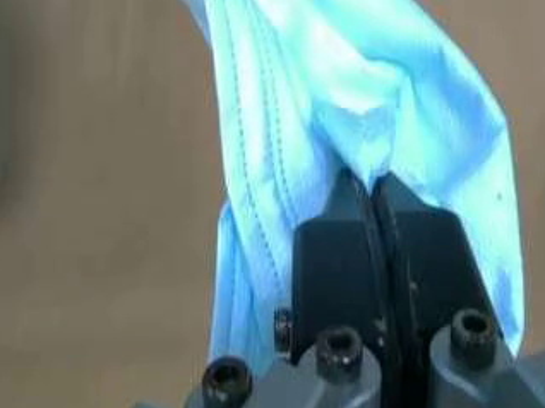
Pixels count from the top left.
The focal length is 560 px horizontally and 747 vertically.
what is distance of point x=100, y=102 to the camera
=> about 41.2 cm
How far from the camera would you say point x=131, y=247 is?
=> about 35.2 cm
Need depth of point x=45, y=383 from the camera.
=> about 31.3 cm
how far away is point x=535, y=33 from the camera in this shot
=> about 43.5 cm
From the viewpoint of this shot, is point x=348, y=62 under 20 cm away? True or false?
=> true
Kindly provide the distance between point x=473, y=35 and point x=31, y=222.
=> about 34.6 cm
